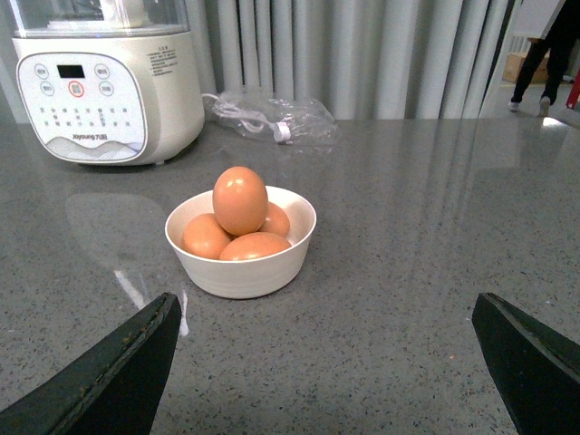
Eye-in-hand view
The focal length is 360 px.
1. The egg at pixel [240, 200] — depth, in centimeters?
roughly 26.6 centimeters
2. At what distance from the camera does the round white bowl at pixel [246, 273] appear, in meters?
roughly 0.249 meters
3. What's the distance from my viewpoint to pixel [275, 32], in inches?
roughly 25.6 inches
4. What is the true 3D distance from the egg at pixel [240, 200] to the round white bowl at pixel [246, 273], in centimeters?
roughly 5.4 centimeters
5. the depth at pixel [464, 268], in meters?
roughly 0.308 meters
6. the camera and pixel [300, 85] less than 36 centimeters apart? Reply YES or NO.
NO
